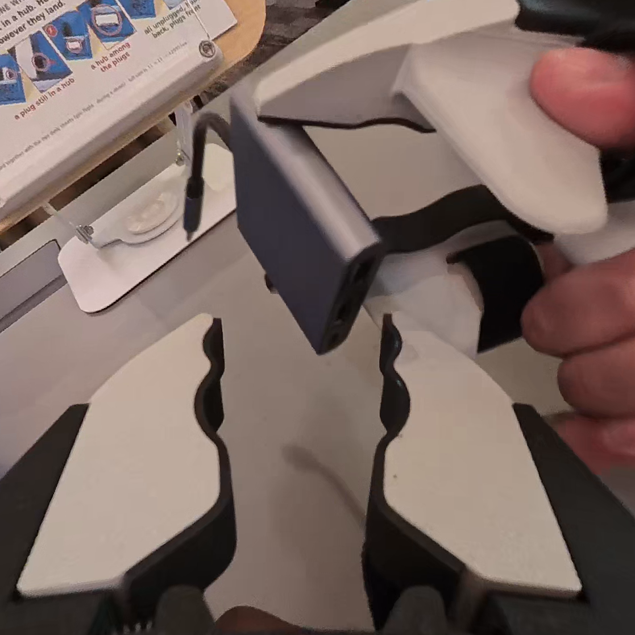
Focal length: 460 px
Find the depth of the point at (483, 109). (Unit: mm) It's about 97 millimeters away.
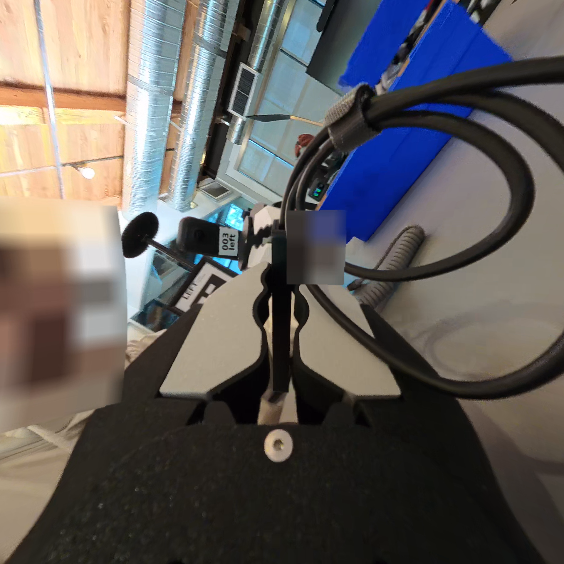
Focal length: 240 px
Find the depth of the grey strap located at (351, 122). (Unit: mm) It's about 78 millimeters away.
